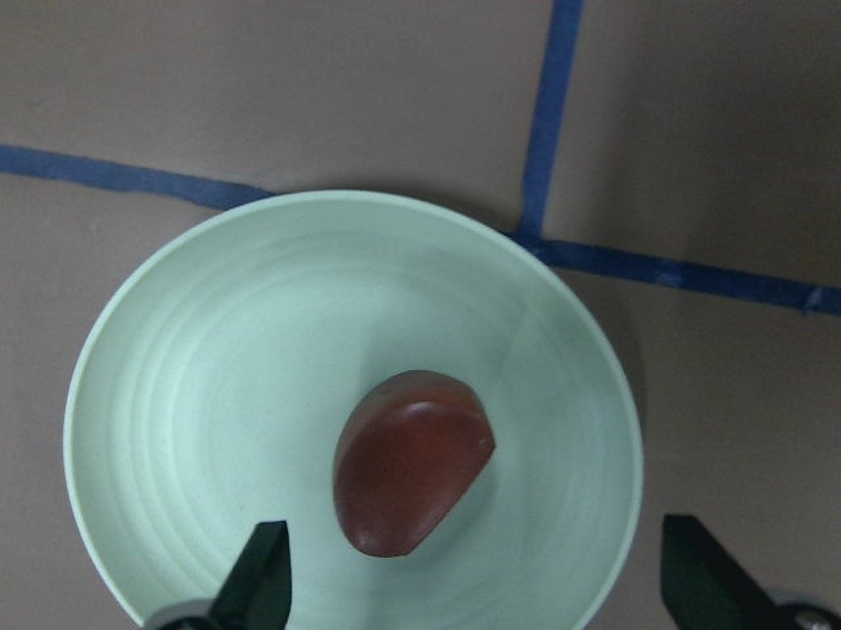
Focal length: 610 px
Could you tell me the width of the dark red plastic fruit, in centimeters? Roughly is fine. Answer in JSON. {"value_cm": 6}
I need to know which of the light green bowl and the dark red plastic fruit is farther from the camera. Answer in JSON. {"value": "light green bowl"}
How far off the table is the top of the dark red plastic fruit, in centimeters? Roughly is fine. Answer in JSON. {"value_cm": 4}
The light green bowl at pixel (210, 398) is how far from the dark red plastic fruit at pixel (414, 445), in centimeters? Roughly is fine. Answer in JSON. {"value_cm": 8}
